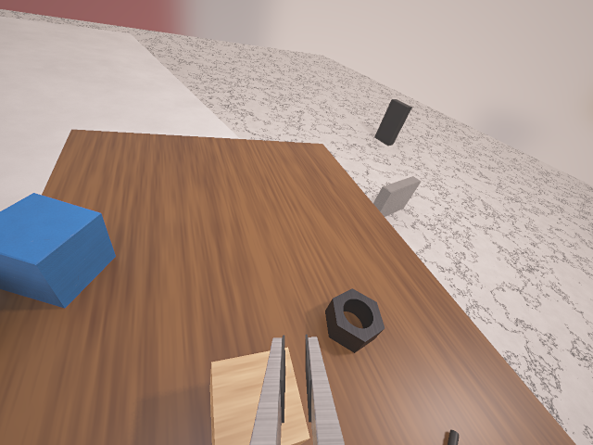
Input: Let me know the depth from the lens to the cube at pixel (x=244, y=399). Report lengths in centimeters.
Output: 12.6 cm.
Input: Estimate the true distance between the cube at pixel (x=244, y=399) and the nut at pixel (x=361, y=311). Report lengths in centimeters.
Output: 12.1 cm.
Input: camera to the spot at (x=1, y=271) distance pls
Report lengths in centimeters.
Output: 15.6 cm.
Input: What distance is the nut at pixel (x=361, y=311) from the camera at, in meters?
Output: 0.217 m.
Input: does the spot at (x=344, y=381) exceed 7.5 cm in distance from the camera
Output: Yes.
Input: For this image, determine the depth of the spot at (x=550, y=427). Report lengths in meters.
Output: 0.193 m.
